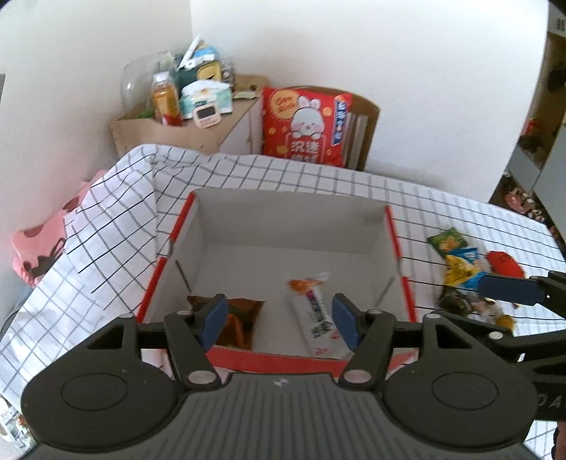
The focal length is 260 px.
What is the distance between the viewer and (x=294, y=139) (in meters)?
0.983

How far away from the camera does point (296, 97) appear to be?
915 mm

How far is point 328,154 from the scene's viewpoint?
102.3cm

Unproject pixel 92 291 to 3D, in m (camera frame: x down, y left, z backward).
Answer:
(0.089, 0.303, -0.341)

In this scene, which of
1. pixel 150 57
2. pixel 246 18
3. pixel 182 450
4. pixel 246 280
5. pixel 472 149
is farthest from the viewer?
pixel 472 149

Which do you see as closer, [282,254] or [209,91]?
[282,254]

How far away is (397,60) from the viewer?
81.2cm

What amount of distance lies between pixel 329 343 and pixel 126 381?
0.265 m

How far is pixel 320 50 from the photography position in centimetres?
86.0

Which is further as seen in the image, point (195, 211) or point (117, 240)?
point (117, 240)

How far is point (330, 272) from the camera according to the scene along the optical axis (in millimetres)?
387

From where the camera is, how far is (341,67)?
35.27 inches

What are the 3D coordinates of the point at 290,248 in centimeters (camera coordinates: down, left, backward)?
(2.0, -1.6, -41.6)

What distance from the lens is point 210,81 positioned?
690 millimetres

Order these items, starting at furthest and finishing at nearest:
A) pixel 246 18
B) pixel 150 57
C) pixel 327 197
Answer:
pixel 246 18 > pixel 150 57 > pixel 327 197

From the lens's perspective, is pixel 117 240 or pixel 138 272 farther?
pixel 117 240

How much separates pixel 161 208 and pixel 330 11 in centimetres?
94.2

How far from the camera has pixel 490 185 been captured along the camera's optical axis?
3.550 ft

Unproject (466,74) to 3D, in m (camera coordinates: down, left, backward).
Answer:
(-0.679, -0.783, -0.749)

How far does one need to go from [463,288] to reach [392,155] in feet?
3.021

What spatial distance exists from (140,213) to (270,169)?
0.955 feet

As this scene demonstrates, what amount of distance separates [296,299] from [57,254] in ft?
1.517

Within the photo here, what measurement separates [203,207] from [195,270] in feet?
0.307
